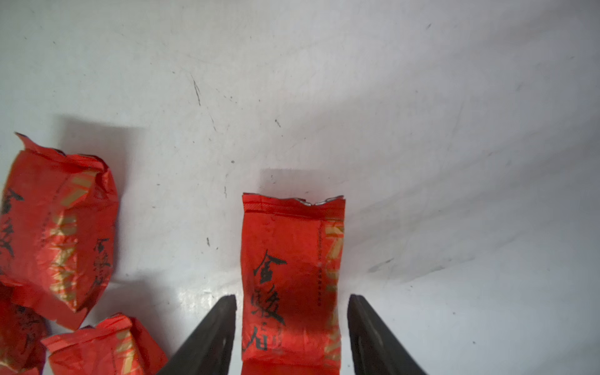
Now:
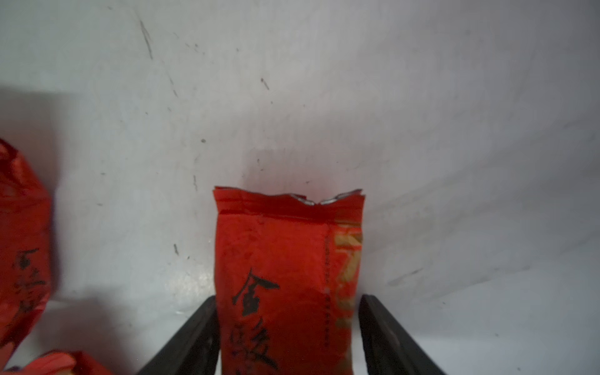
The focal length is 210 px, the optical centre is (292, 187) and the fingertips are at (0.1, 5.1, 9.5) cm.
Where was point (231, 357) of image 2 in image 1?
[251, 315]
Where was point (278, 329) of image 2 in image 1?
[285, 293]
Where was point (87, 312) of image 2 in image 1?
[136, 292]
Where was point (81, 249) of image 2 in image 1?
[136, 241]
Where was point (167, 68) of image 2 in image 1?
[210, 112]
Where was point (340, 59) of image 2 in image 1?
[330, 107]
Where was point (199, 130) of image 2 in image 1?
[230, 154]
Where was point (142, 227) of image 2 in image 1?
[184, 224]
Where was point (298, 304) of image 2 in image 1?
[299, 274]
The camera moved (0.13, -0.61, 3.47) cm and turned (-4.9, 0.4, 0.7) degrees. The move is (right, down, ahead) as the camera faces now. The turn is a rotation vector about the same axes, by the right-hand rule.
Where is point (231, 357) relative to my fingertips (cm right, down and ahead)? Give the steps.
Same point in image 1: (251, 315)
Lens distortion: small
Corrected for the turn = (251, 315) rotated by (4.9, -0.4, -0.7) degrees = (253, 292)
Disparity in y = 292 − 357 = -65 px
Pixels from centre = 292 − 187 = 105 px
Depth = (focal length × move down − pixels from centre × move ahead) ÷ disparity = (210 × (-0.61) − 105 × 3.47) ÷ (-65) = (-128.1 − 364.35) ÷ (-65) = -492.45 ÷ (-65) = 7.6 cm
Right of the camera ≈ -2.2 cm
Down from the camera ≈ 5.7 cm
Offset = (right, down, depth) − fingertips = (-2.2, 5.7, 7.6) − (0.1, 5.1, 9.5) = (-2.3, 0.6, -1.9) cm
Is that point where the fingertips would close? maybe
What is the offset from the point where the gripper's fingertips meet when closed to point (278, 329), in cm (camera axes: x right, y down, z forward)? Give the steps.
Same point in image 1: (285, 293)
Lens distortion: small
Corrected for the turn = (285, 293) rotated by (4.9, -0.4, -0.7) degrees = (285, 271)
Disparity in y = 271 − 329 = -58 px
Pixels from centre = 271 − 187 = 84 px
Depth = (focal length × move down − pixels from centre × move ahead) ÷ disparity = (210 × (-0.61) − 84 × 3.47) ÷ (-58) = (-128.1 − 291.48) ÷ (-58) = -419.58 ÷ (-58) = 7.2 cm
Right of the camera ≈ -0.5 cm
Down from the camera ≈ 4.6 cm
Offset = (right, down, depth) − fingertips = (-0.5, 4.6, 7.2) − (0.1, 5.1, 9.5) = (-0.6, -0.5, -2.3) cm
Is that point where the fingertips would close? maybe
